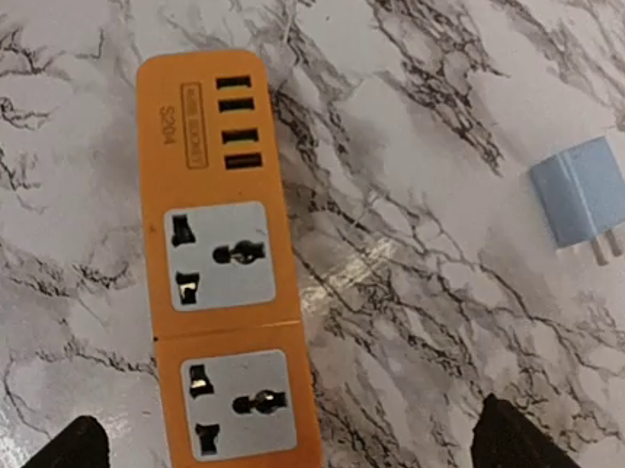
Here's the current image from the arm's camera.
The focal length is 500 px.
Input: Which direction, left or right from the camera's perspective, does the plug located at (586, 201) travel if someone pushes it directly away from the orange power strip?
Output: right
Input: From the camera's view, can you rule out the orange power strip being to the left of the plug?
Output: no
